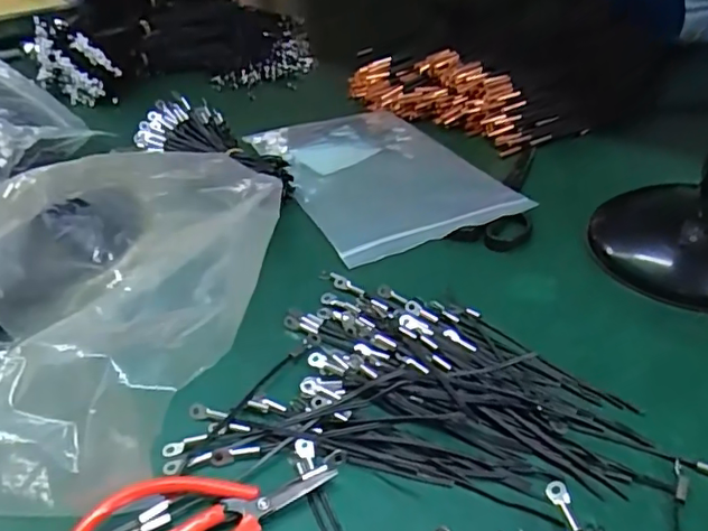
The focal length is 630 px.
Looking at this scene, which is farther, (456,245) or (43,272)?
(456,245)

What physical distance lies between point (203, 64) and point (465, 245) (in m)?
0.503

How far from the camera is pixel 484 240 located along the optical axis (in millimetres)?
449

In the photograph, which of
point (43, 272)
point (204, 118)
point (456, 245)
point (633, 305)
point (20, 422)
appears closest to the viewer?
point (20, 422)

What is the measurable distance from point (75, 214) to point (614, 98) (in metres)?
0.509

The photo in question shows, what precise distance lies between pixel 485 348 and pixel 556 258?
0.103m

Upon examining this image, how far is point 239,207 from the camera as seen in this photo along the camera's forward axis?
44.0 centimetres

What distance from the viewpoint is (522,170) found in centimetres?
53.8

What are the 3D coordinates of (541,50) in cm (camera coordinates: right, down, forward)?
(19.4, -22.2, 65.3)

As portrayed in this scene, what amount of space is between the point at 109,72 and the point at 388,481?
22.67 inches

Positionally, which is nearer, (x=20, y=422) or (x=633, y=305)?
(x=20, y=422)

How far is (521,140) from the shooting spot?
0.572 m

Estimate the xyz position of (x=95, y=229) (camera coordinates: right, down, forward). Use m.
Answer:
(-0.142, -0.020, 0.347)

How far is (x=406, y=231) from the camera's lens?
456mm

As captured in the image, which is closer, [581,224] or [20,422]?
[20,422]

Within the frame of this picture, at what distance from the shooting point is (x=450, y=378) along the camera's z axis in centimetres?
33.6

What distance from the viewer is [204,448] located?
12.34 inches

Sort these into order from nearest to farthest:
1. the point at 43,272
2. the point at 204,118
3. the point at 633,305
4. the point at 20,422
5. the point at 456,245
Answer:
the point at 20,422, the point at 43,272, the point at 633,305, the point at 456,245, the point at 204,118

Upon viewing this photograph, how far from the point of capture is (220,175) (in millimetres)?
448

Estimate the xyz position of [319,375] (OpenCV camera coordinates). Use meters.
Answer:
(-0.019, 0.060, 0.345)

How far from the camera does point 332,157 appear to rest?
569 millimetres

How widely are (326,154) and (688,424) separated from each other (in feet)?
1.199

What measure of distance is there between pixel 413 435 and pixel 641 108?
473mm
